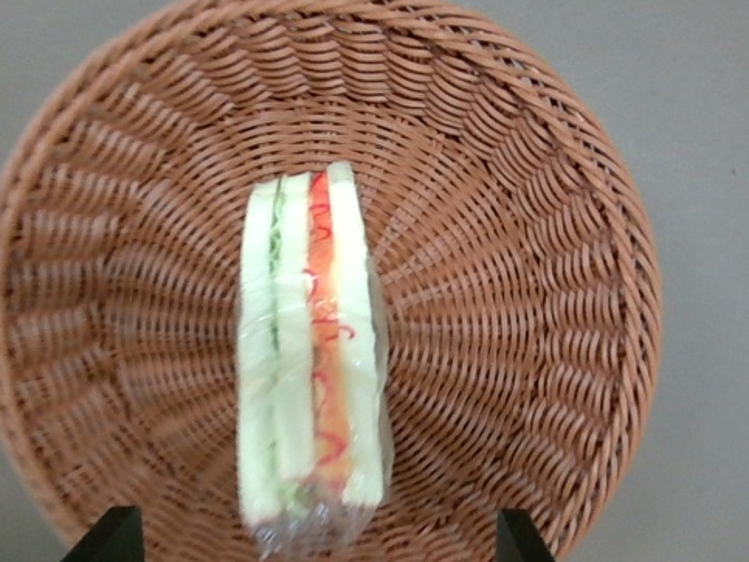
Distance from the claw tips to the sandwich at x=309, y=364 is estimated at 0.060m.
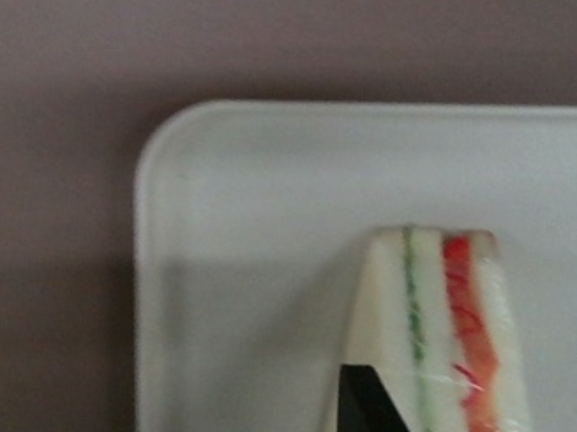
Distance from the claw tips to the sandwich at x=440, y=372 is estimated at 0.132m.
